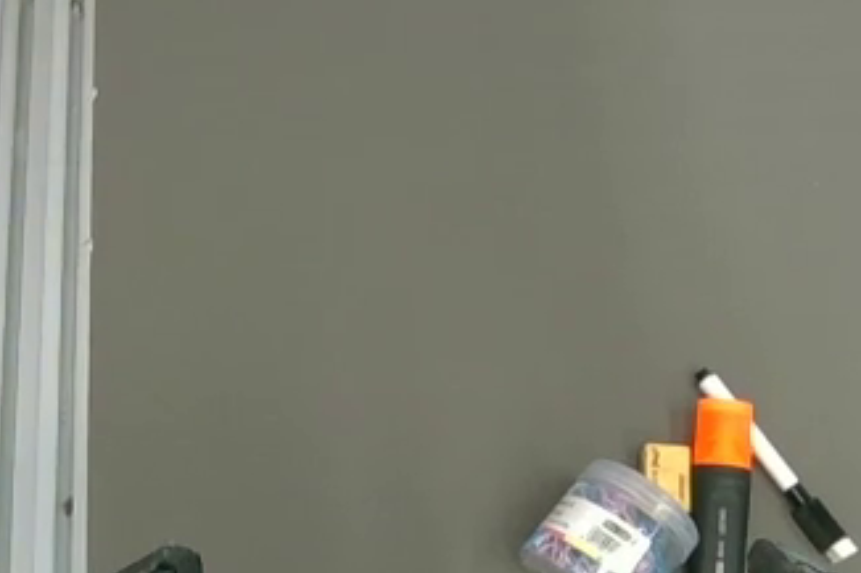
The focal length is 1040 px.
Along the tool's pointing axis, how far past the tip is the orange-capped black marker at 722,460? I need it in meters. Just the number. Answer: 0.220
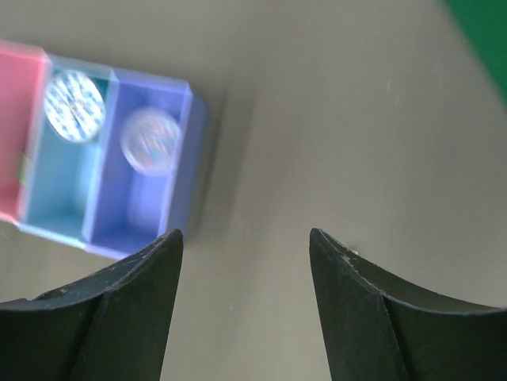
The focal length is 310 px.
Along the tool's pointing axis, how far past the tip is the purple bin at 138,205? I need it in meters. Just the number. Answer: 0.141
